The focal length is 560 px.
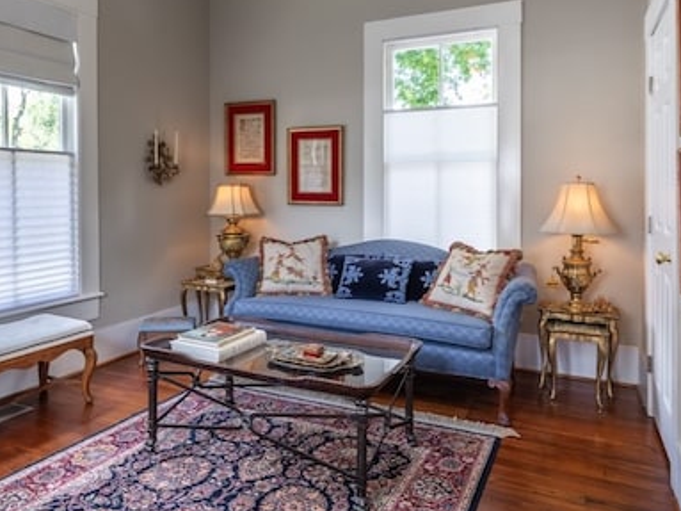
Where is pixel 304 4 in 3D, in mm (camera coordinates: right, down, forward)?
(-290, -2041, 4603)

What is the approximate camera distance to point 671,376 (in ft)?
8.39

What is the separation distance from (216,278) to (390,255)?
55.6 inches

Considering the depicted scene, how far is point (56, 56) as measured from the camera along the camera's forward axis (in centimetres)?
358

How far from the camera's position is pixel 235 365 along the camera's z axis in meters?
2.46

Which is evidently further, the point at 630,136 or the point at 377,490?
the point at 630,136

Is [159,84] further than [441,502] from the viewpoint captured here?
Yes

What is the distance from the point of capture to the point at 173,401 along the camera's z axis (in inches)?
130

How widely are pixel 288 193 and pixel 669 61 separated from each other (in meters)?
2.92

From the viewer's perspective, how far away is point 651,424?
3.01 metres

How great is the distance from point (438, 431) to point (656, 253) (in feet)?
4.86

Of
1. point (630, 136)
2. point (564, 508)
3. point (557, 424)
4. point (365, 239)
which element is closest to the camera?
point (564, 508)

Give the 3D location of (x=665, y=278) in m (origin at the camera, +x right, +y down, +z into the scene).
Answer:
(1.58, 0.11, 2.75)

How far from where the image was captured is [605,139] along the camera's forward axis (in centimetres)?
371

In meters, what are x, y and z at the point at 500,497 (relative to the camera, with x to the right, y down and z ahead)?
(0.65, 0.98, 2.29)

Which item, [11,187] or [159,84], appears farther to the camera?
[159,84]

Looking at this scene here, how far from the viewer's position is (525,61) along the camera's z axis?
390cm

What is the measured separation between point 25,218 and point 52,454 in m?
1.56

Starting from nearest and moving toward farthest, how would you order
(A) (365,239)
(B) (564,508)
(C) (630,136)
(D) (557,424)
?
1. (B) (564,508)
2. (D) (557,424)
3. (C) (630,136)
4. (A) (365,239)

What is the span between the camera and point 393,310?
137 inches

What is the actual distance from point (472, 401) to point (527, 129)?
190 cm

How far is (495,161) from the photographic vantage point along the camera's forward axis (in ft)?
13.2

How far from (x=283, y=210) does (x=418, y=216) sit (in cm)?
119
